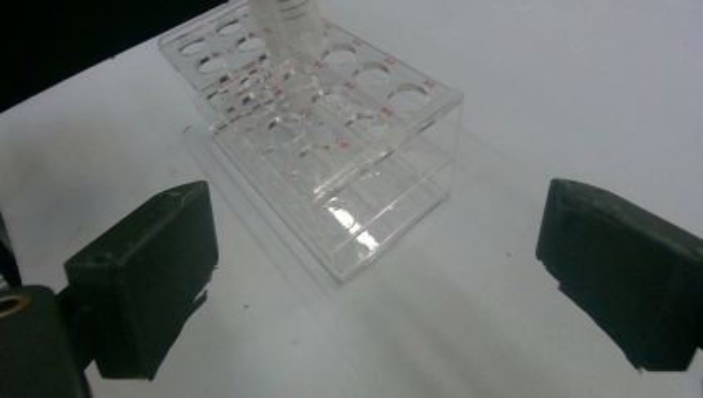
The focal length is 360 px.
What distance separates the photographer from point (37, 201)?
0.240 meters

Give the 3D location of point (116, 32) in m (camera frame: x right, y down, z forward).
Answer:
(-0.239, -0.170, 0.364)

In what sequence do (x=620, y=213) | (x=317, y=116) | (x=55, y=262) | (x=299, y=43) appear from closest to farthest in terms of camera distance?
1. (x=620, y=213)
2. (x=317, y=116)
3. (x=299, y=43)
4. (x=55, y=262)

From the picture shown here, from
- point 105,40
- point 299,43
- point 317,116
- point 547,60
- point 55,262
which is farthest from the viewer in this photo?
point 105,40

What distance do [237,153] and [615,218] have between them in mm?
218

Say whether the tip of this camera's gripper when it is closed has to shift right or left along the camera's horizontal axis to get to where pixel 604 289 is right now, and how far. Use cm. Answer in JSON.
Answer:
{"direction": "right", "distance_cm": 4.3}

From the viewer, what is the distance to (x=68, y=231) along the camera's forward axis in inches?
8.77

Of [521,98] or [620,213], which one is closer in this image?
[620,213]

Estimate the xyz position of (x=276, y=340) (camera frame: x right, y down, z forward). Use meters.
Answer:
(-0.035, 0.067, 0.170)

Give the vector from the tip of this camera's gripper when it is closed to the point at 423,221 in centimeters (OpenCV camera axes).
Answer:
(3.1, 0.6, 8.4)

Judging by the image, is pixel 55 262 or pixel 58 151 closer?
pixel 55 262

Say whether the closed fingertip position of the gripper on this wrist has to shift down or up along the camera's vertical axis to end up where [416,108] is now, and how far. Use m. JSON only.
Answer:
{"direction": "up", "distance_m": 0.043}

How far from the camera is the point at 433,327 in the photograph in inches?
6.47

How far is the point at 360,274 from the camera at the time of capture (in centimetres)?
18.4

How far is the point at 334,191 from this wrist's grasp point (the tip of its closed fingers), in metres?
0.024

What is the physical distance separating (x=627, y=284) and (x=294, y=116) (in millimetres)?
127

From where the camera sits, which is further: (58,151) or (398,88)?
(58,151)

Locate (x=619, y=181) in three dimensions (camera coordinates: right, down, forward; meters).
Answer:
(0.145, -0.009, 0.193)

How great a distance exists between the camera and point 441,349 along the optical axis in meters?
0.159

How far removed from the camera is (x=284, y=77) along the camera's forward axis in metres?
0.172

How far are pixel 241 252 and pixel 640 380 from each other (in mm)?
189

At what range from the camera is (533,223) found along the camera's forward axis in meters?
0.187

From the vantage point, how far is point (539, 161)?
8.20 inches

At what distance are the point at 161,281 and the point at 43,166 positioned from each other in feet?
0.881

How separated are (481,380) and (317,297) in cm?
8.2

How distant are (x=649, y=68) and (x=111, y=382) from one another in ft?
1.185

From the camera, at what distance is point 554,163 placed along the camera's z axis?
206 millimetres
